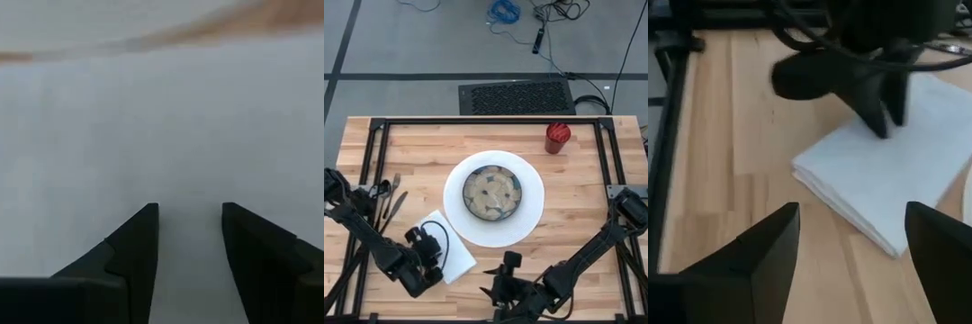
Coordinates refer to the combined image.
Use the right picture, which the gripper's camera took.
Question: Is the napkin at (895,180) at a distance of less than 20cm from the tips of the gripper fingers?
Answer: yes

